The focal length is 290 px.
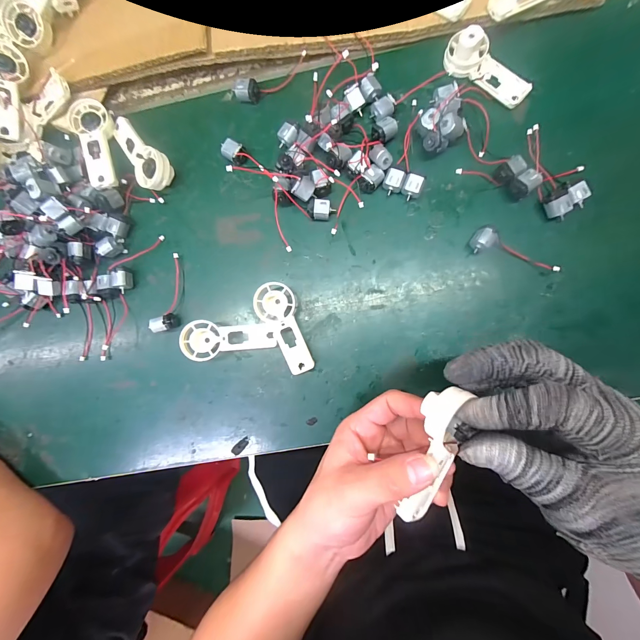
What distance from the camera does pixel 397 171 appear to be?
292 millimetres

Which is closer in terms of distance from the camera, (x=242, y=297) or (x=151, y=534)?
(x=242, y=297)

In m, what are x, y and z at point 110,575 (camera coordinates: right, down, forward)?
(-0.330, 0.403, 0.461)

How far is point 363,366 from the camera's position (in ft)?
0.992

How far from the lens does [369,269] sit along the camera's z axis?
1.006 feet

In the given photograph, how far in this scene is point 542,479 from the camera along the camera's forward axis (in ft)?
0.552

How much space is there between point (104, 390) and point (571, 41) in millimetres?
618

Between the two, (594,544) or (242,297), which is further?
(242,297)

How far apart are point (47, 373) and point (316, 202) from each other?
35.4 centimetres

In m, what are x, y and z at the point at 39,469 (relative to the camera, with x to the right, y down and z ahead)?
(-0.310, 0.165, 0.323)

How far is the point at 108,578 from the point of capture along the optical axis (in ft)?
1.499

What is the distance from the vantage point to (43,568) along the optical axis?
0.288 m

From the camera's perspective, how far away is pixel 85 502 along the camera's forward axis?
0.408 meters

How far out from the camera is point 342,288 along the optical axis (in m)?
0.308

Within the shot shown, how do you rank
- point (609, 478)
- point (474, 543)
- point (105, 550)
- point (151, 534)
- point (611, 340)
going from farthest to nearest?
point (151, 534) > point (105, 550) > point (474, 543) > point (611, 340) > point (609, 478)

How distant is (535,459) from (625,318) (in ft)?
0.704

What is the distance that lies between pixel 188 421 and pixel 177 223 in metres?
0.218

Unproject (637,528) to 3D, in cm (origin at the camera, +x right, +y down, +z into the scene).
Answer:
(16.2, 10.7, 14.9)

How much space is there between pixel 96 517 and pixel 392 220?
57.0 centimetres

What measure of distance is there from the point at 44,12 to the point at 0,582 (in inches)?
21.95

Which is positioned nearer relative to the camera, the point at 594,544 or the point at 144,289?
the point at 594,544

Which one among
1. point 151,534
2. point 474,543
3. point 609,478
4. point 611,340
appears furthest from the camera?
point 151,534

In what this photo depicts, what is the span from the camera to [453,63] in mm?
295
